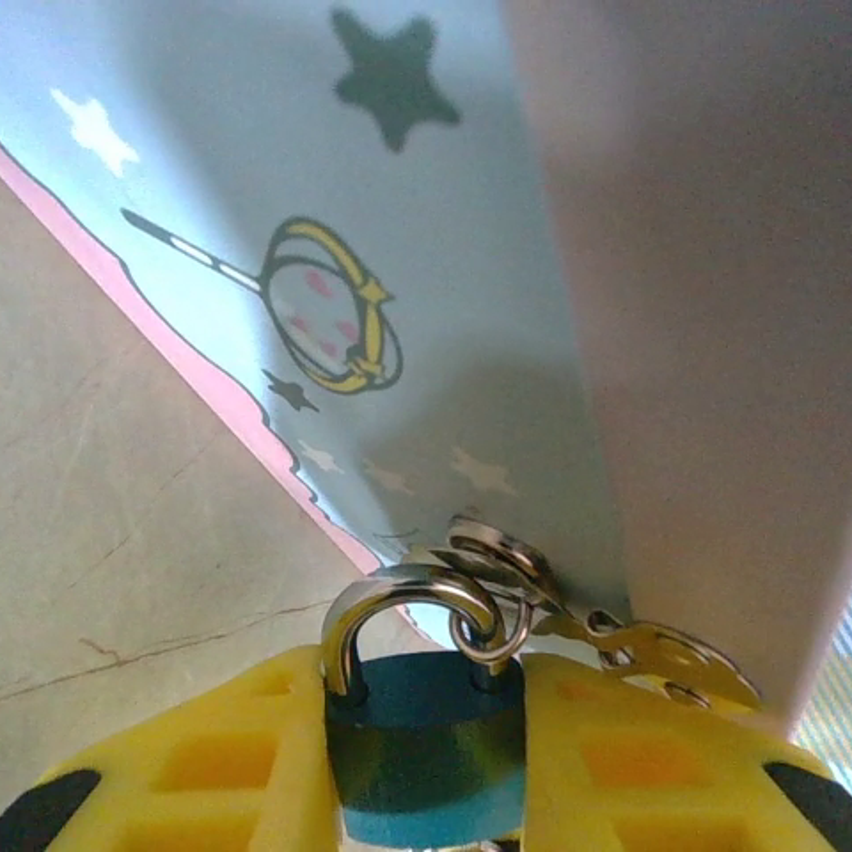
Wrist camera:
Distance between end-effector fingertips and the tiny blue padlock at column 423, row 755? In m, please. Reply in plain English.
From the end effector fingertips to the tiny blue padlock at column 423, row 755 it is 0.02m.
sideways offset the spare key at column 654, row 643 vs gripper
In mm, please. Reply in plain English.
The TCP must translate sideways to align with the spare key at column 654, row 643, by 24mm right.
